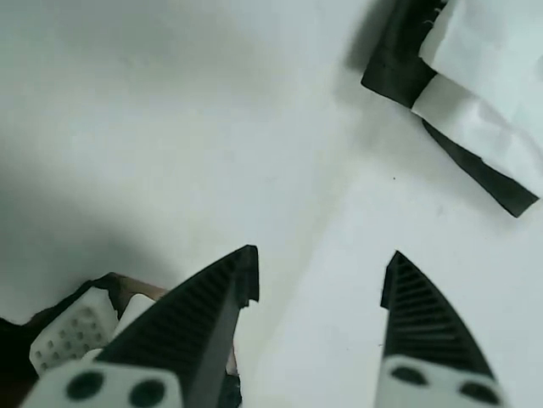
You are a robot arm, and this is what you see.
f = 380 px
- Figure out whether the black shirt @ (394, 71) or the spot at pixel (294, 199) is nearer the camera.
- The black shirt @ (394, 71).
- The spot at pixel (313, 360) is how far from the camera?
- 24.3 cm.
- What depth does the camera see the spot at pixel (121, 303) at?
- 22.2 cm.
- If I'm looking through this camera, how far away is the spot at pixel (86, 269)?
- 21.5 cm.
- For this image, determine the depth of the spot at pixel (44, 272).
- 21.4 cm.
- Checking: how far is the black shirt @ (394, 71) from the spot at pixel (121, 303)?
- 19.1 cm.
